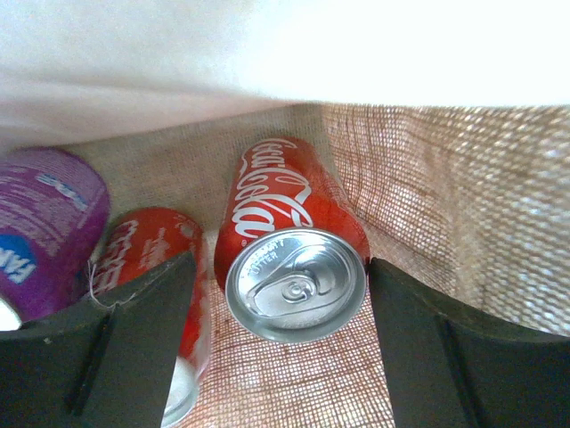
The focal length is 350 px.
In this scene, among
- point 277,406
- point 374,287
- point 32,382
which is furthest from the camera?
point 277,406

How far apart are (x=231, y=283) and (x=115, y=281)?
6.3 cm

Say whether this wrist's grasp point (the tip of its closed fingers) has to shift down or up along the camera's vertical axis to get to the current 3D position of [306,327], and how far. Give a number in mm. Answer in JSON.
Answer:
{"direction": "down", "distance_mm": 26}

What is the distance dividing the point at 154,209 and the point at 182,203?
0.068ft

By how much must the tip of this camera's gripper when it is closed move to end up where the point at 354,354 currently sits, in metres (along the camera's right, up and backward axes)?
(0.039, -0.056, -0.034)

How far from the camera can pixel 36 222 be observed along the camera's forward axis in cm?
13.3

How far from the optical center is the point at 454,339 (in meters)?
0.07

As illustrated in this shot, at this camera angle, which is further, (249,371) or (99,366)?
(249,371)

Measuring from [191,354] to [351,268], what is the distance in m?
0.07

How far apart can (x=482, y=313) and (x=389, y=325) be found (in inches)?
1.46

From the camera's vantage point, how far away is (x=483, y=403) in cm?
6.6

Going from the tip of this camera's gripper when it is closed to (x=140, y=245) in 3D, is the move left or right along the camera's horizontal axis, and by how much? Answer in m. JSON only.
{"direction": "left", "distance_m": 0.070}

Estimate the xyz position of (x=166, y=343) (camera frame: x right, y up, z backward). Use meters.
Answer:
(-0.038, -0.042, -0.113)

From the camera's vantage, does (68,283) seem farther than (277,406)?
No

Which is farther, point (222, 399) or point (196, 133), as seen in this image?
point (196, 133)

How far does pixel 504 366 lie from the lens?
57 mm

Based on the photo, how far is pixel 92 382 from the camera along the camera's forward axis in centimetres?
6.9

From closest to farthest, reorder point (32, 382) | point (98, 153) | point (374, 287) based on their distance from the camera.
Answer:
point (32, 382) → point (374, 287) → point (98, 153)

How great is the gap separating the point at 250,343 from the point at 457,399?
0.14m

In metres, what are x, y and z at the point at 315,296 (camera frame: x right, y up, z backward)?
(0.011, -0.030, -0.131)

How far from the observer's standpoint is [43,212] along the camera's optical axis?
0.14 metres

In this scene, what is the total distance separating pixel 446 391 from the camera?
0.249ft

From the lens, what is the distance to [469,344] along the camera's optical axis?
6.7 centimetres

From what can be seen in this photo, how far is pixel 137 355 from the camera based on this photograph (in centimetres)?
9.0

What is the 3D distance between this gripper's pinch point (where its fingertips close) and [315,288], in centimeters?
2.6

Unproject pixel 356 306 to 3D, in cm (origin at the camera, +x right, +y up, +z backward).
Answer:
(2.7, -3.4, -13.2)

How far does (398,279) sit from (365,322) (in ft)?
0.30
